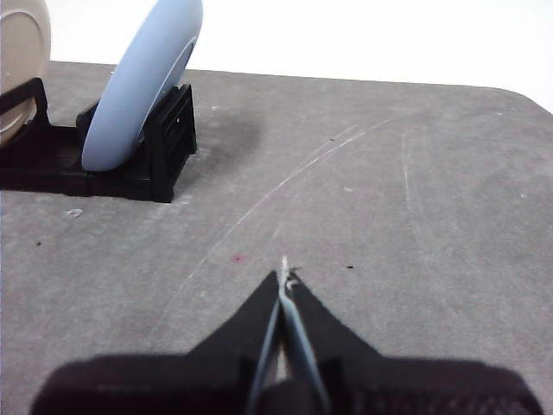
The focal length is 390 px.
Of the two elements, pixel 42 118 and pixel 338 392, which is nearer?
pixel 338 392

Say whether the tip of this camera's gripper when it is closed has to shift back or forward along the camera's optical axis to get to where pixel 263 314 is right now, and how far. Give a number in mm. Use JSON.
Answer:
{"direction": "back", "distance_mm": 37}

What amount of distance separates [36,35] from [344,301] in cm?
38.7

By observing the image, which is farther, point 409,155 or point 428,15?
point 428,15

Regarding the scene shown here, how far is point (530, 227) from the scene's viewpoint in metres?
0.368

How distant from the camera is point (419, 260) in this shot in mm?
321

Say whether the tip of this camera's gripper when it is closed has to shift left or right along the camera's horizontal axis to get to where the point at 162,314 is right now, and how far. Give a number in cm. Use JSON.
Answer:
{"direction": "left", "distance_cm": 8.0}

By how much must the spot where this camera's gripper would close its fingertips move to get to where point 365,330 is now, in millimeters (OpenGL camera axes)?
(55, -57, -126)

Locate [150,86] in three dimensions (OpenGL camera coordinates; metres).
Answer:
(-0.100, 0.091, -0.294)

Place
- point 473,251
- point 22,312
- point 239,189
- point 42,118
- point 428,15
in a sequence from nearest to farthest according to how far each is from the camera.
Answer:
1. point 22,312
2. point 473,251
3. point 239,189
4. point 42,118
5. point 428,15

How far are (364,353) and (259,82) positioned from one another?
66.3cm

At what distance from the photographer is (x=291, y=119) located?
56.1 centimetres

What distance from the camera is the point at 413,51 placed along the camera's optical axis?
0.704 m

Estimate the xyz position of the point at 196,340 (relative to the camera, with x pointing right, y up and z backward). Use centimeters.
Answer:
(-5.5, -8.4, -24.6)

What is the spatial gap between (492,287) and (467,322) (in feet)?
0.153

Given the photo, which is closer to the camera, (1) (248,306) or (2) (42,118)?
(1) (248,306)

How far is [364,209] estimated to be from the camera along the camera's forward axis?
0.378 meters

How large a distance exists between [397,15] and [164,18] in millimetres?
514

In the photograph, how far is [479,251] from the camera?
1.098ft

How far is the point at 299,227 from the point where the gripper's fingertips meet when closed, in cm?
21.6

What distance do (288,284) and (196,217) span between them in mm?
250

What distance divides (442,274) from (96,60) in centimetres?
70.7

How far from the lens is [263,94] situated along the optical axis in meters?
0.639

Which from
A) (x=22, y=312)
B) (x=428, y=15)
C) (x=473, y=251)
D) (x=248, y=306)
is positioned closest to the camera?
(x=248, y=306)

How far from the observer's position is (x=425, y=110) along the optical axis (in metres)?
0.621

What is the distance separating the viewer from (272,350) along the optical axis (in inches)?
4.14

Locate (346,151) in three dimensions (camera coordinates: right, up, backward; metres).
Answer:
(0.079, 0.068, -0.483)
